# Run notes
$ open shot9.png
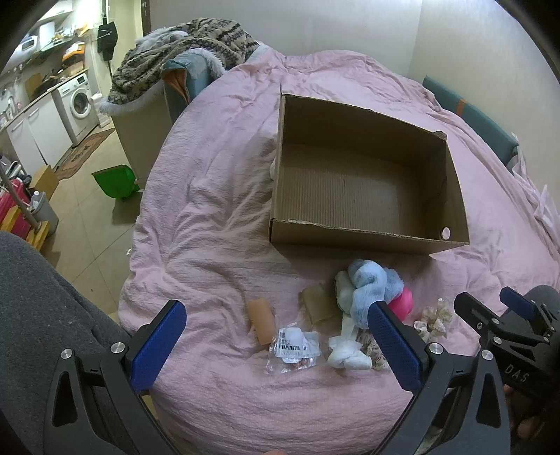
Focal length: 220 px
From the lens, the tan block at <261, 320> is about 22.4 cm away.
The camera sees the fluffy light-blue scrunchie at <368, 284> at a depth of 19.5 cm.
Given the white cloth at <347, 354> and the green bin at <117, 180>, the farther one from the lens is the green bin.
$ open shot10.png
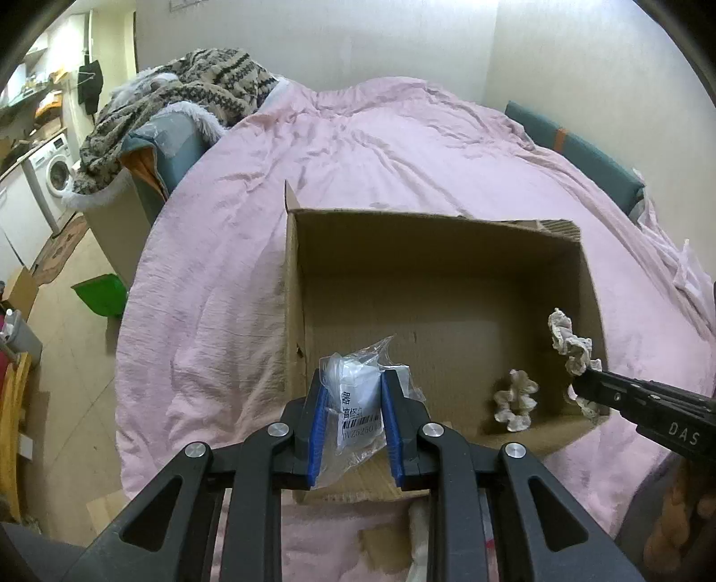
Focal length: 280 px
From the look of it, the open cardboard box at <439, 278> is 28.7 cm from the camera.
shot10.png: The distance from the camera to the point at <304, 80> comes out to 111.6 cm.
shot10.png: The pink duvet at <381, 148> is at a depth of 73.7 cm.
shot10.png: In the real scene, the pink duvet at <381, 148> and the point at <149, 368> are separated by 79.7 cm, point to point.
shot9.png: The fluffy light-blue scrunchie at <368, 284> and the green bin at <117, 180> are 115.6 cm apart.
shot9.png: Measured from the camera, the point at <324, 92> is 79.8 cm away.
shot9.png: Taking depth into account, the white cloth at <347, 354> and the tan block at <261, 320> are 9.9 cm apart.
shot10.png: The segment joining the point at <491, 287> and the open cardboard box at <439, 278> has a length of 6.8 cm.
